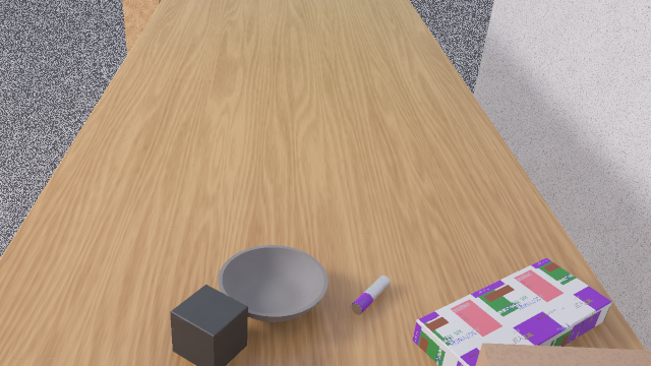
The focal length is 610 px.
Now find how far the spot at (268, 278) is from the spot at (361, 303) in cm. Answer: 8.1
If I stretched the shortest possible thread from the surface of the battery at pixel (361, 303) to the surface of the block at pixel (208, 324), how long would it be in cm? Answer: 8.8
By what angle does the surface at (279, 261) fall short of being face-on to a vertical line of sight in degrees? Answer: 52
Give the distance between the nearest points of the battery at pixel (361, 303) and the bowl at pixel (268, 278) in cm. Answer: 2.5
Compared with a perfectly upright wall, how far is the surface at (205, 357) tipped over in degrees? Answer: 0
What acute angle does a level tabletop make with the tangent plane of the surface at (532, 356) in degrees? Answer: 0
